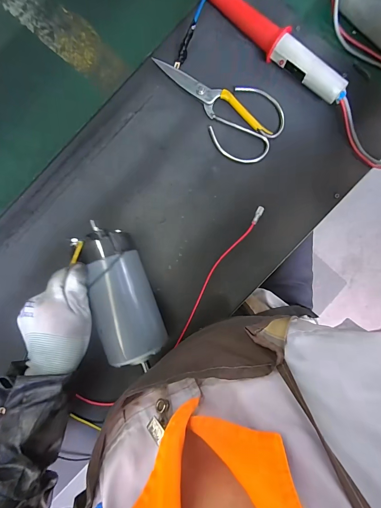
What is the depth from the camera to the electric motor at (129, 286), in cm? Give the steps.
Opposite edges: (93, 220), (146, 372)
True span across the line of sight ≈ 21.1 cm
Apparent span = sqrt((146 - 93)^2 + (372 - 220)^2) = 161 px
Focal length ≈ 270 px
Distance = focal length * true span / apparent span = 270 * 21.1 / 161 = 35.4 cm
